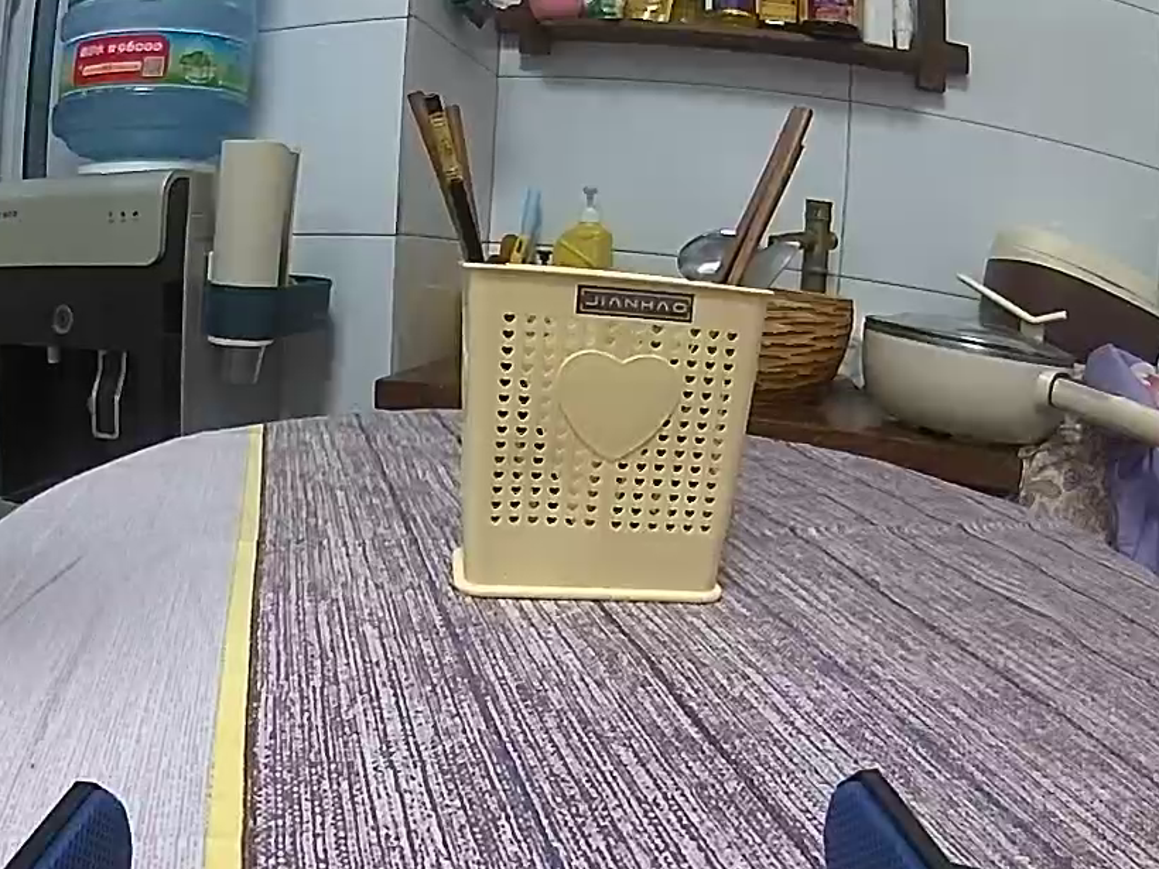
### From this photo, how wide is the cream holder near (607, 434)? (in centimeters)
13.2 centimetres.

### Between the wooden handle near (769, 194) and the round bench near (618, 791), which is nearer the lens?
The round bench.

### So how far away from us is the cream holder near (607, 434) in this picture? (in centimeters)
38.8 centimetres.

